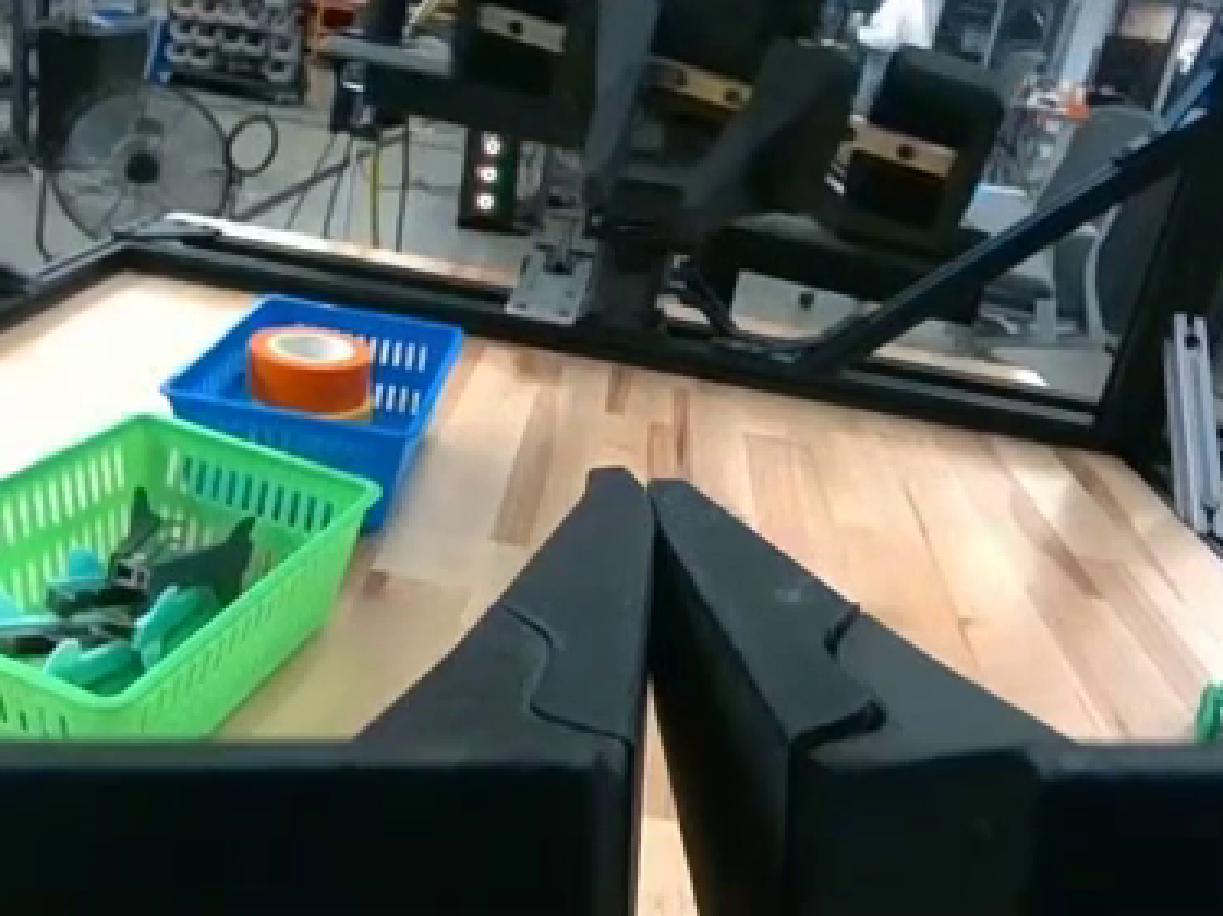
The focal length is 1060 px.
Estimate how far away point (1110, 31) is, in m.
3.85
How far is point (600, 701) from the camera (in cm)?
6.3
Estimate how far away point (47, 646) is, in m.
0.36
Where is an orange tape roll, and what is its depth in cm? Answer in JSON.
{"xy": [309, 364], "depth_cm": 52.2}
